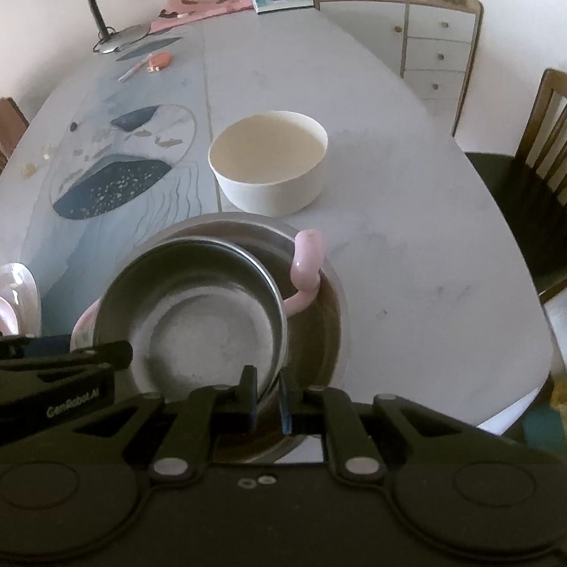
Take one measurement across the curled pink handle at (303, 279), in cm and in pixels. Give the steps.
Real span ≈ 4.7 cm
Opposite edges: (298, 312), (313, 229)
Apparent span = sqrt((313 - 298)^2 + (312 - 229)^2) = 84 px
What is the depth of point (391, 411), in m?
0.079
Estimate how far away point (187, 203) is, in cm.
33.7
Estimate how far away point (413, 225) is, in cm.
28.3
